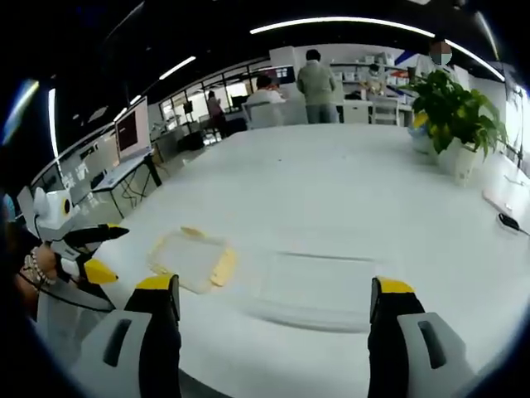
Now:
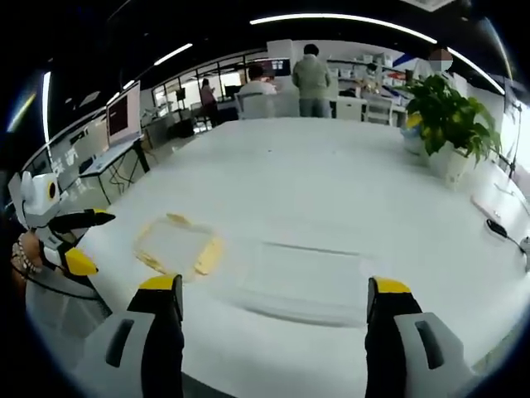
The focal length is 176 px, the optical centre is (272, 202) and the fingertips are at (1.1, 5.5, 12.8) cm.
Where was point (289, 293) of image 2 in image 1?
[301, 302]
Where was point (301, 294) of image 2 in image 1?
[312, 302]
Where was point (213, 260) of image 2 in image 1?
[227, 271]
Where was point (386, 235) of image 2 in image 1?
[397, 238]
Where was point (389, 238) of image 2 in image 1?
[400, 241]
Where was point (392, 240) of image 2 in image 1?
[404, 242]
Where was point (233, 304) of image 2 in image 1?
[247, 314]
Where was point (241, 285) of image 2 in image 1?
[255, 295]
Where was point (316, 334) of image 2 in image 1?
[325, 341]
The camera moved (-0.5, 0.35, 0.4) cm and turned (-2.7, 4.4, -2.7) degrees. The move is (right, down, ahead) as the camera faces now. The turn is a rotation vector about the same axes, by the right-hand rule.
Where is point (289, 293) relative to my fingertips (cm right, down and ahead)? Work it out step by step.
In image 1: (301, 302)
Lens distortion: too large to triangulate
Depth ≈ 19.9 cm
Right of the camera ≈ 2.2 cm
Down from the camera ≈ 11.5 cm
Offset = (right, down, depth) − fingertips = (2.2, 11.5, 19.9) − (1.1, 5.5, 12.8) = (1.1, 6.0, 7.1) cm
Between the fingers? no
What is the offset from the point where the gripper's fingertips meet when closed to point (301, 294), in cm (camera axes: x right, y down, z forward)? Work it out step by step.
In image 1: (312, 302)
Lens distortion: too large to triangulate
Depth ≈ 19.7 cm
Right of the camera ≈ 3.6 cm
Down from the camera ≈ 11.6 cm
Offset = (right, down, depth) − fingertips = (3.6, 11.6, 19.7) − (1.1, 5.5, 12.8) = (2.5, 6.1, 6.9) cm
Between the fingers? no
